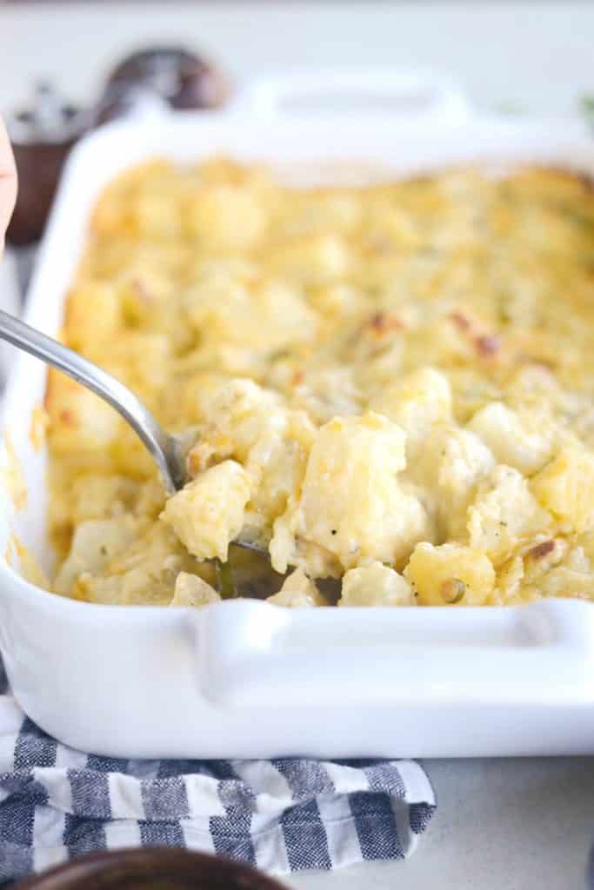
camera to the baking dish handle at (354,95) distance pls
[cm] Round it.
The distance from the camera to the baking dish handle at (354,95) is 81cm.
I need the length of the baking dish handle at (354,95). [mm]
End to end, the baking dish handle at (354,95) spans about 98mm.
